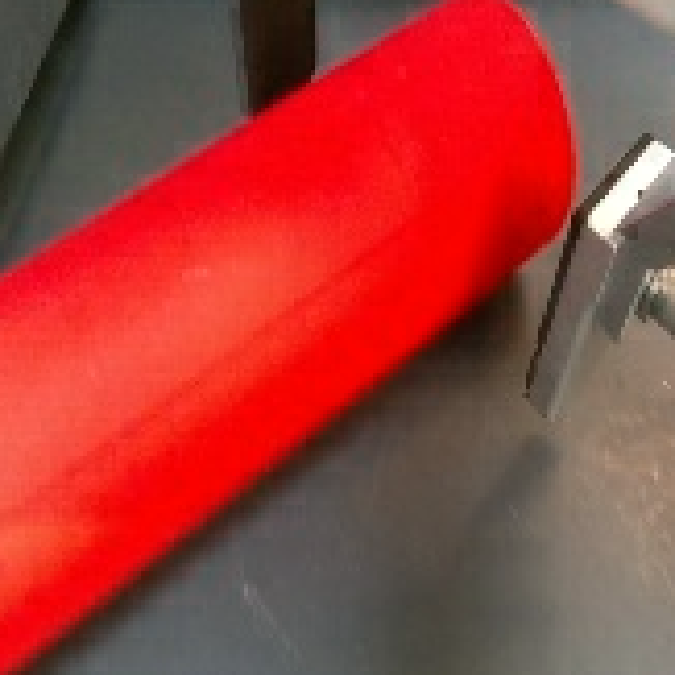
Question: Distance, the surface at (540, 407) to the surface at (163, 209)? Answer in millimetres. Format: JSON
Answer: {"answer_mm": 83}

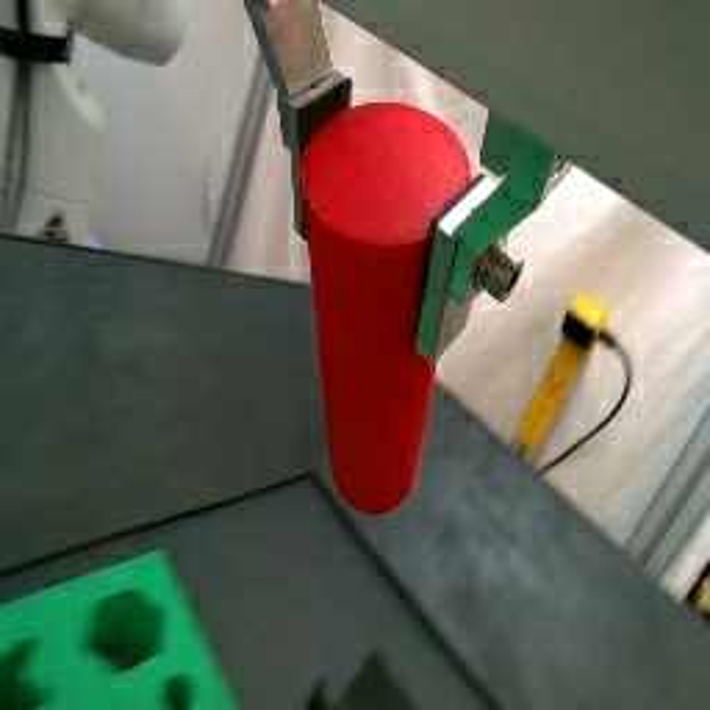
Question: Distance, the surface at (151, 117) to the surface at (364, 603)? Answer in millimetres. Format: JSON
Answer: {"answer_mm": 828}

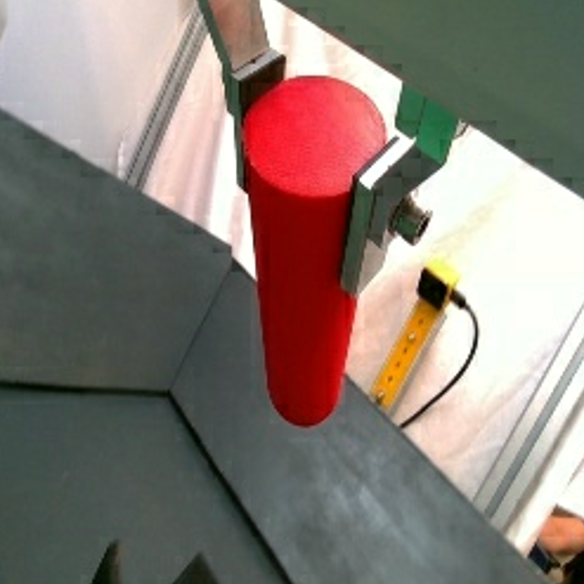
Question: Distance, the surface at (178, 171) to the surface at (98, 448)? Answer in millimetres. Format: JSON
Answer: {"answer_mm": 662}

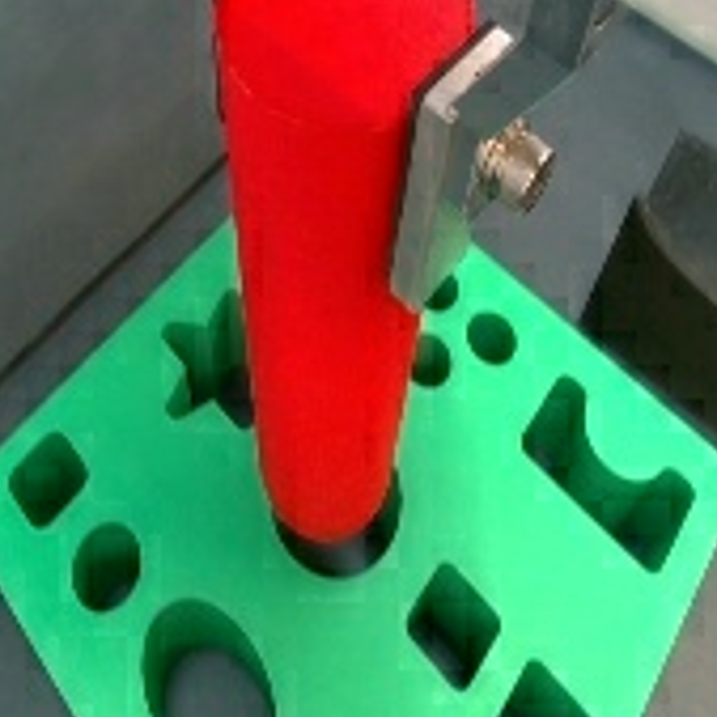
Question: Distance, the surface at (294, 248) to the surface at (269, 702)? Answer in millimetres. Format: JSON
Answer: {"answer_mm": 190}

